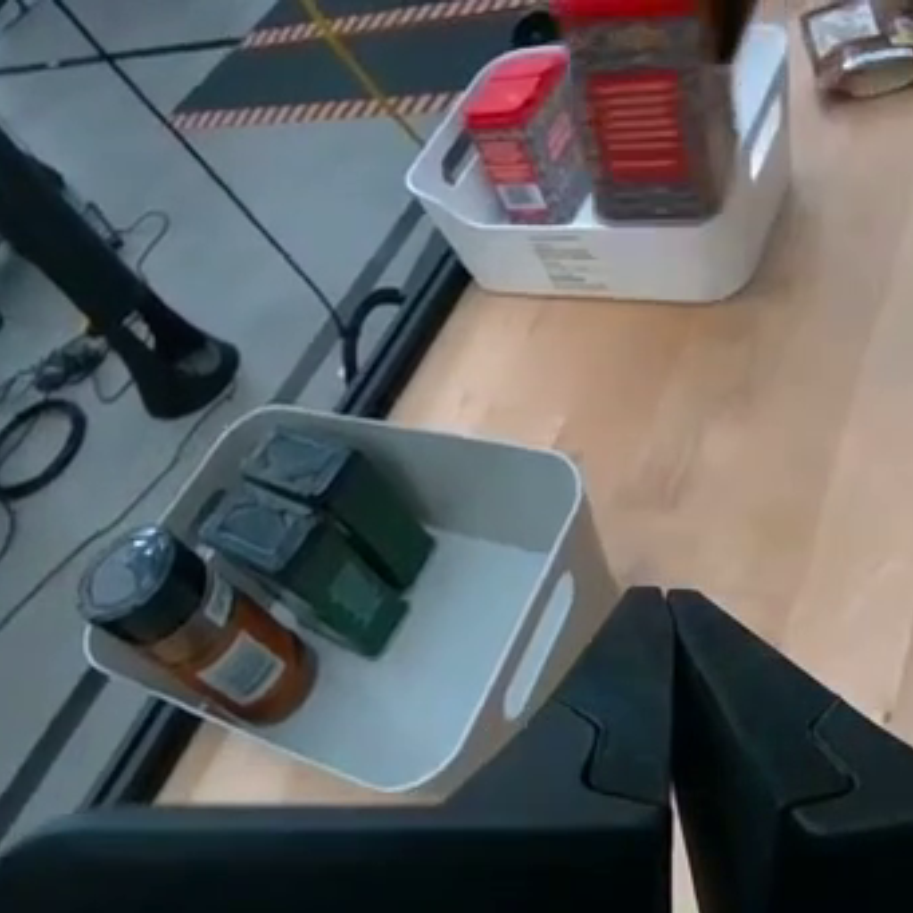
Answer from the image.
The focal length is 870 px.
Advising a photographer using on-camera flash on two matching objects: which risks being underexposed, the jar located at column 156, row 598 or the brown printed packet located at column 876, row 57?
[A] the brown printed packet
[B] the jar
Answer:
[A] the brown printed packet
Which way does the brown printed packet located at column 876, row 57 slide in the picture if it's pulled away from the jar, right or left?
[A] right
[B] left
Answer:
[A] right
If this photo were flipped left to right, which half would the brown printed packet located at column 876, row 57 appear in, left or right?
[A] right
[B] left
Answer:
[B] left
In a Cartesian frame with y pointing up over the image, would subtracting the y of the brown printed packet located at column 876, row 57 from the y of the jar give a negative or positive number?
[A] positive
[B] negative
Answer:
[B] negative
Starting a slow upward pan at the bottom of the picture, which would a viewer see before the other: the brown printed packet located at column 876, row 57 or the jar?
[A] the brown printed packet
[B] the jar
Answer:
[B] the jar
